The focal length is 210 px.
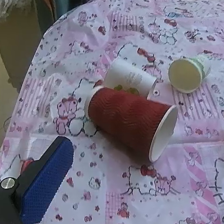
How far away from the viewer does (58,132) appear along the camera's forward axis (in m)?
0.332

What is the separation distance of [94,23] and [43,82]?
230 millimetres

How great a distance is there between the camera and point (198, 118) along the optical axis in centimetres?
34.9

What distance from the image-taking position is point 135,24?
564 mm

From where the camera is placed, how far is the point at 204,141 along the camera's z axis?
318mm

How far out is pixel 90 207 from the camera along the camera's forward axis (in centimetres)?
24.5

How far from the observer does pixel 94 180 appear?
10.81 inches

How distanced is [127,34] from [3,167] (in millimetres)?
454

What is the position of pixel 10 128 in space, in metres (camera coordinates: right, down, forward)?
(-0.200, 0.038, 0.369)

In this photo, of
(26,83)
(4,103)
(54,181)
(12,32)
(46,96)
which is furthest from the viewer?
(4,103)

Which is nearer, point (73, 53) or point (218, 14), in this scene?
point (73, 53)

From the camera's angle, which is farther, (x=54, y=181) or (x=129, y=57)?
(x=129, y=57)

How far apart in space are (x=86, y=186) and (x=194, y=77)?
0.269 metres

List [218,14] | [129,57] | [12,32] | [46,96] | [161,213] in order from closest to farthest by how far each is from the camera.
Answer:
[161,213] → [46,96] → [129,57] → [218,14] → [12,32]

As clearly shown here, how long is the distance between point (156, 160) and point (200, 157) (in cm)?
7.0

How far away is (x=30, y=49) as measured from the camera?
2.652ft

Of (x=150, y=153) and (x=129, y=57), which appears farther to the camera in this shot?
(x=129, y=57)

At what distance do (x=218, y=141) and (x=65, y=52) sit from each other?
1.267 ft

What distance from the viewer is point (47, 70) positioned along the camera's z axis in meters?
0.442

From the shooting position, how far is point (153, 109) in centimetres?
26.6

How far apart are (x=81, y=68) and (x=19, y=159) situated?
0.225 m

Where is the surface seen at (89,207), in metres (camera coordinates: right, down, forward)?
(-0.034, 0.121, 0.243)

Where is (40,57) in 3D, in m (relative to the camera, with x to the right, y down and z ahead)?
(-0.179, -0.122, 0.469)
